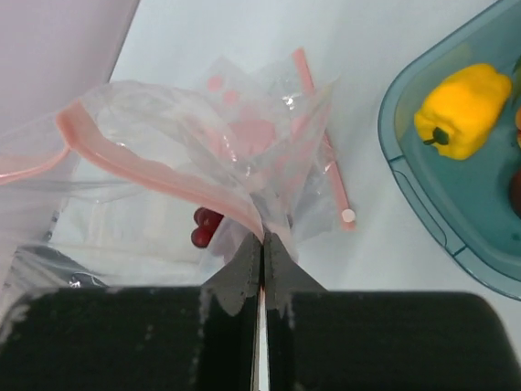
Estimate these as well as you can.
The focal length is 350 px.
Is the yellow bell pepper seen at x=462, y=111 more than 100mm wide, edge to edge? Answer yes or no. no
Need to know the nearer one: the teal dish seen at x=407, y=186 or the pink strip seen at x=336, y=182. It's the teal dish.
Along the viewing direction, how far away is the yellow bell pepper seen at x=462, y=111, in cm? 32.2cm, roughly.
